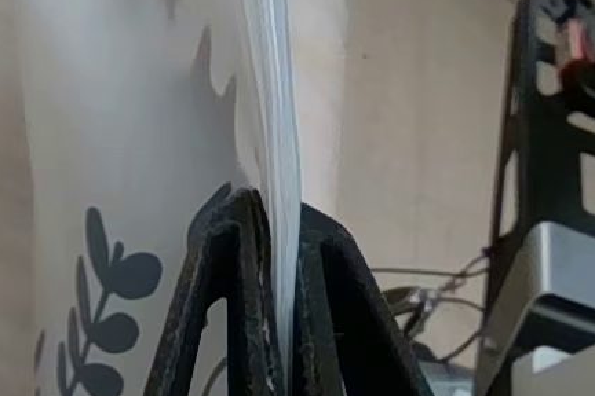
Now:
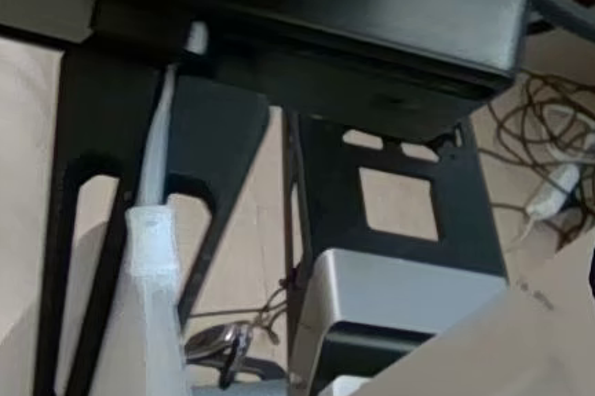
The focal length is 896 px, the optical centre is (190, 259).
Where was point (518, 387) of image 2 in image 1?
out of view
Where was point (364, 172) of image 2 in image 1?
[584, 156]
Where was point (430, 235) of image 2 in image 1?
out of view
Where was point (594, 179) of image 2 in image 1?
out of view
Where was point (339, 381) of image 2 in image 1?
[539, 352]
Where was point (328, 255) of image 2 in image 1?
[543, 227]
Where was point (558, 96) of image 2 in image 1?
out of view
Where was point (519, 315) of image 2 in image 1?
out of view
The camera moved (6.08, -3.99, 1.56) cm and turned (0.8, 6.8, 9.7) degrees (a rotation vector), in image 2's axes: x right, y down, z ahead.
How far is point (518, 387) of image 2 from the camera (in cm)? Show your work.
In image 1: out of view, so can't triangulate
Depth ≈ 37.0 cm
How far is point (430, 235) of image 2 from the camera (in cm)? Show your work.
In image 1: out of view, so can't triangulate
Depth ≈ 61.0 cm
